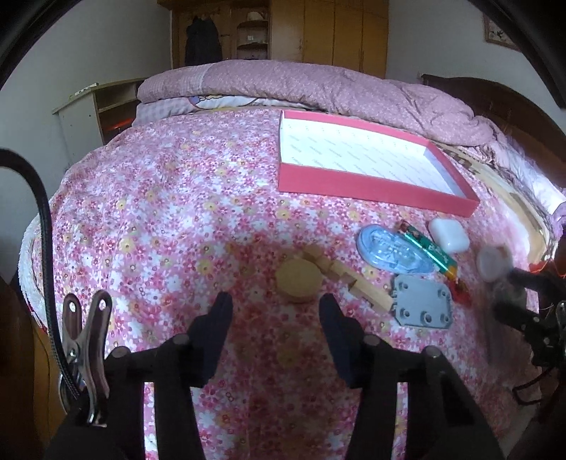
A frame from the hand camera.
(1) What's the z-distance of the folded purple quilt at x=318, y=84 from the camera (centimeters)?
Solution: 62.1
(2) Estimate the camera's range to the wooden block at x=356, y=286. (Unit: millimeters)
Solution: 144
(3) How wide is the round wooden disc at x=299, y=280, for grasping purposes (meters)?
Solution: 0.033
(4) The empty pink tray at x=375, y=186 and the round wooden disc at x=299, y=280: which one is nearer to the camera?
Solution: round wooden disc
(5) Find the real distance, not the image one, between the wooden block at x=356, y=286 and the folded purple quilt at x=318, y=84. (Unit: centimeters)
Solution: 77.4
